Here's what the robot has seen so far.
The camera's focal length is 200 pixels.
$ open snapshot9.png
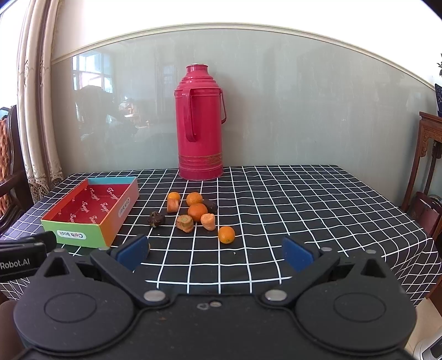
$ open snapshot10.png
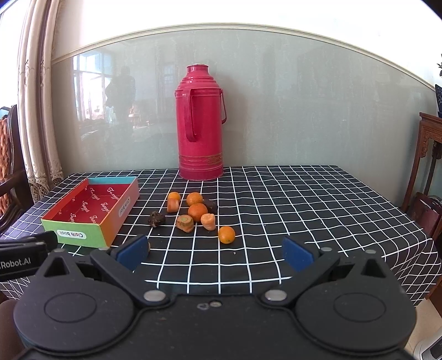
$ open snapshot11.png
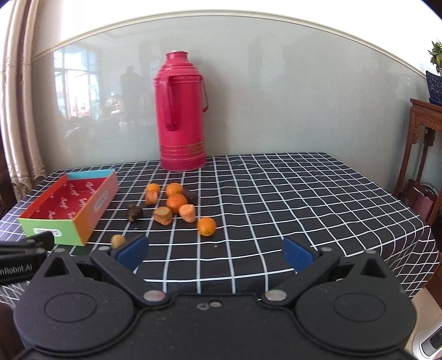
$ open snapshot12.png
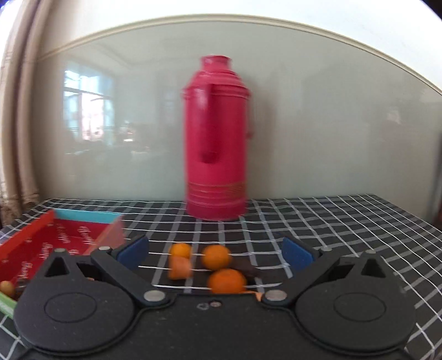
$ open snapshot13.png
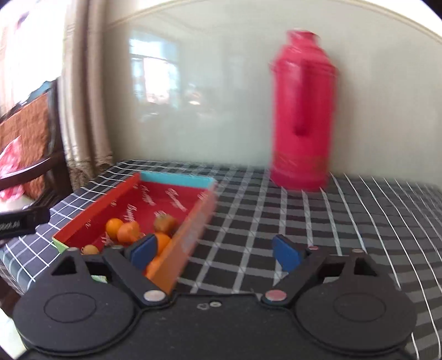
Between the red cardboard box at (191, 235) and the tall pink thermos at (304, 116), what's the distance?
29.5 cm
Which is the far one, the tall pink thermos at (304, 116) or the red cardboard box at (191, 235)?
the tall pink thermos
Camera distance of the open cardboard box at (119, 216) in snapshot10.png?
39.4 cm
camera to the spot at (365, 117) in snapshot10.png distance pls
68.9 cm
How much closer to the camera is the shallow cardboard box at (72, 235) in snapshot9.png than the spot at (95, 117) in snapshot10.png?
36.6 cm
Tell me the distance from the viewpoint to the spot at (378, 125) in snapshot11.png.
72.6 cm
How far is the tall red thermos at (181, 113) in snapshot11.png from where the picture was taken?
53.1 cm
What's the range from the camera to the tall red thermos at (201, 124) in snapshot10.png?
56.7 cm
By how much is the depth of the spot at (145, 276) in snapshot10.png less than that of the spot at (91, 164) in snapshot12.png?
26.0 cm
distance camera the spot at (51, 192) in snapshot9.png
55.5 cm
